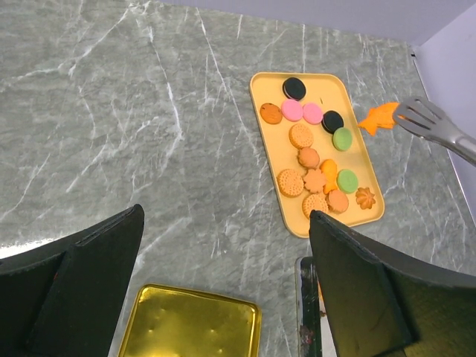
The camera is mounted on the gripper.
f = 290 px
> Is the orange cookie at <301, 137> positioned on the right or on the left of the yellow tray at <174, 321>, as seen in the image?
right
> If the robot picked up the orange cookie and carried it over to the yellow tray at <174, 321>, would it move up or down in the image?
down
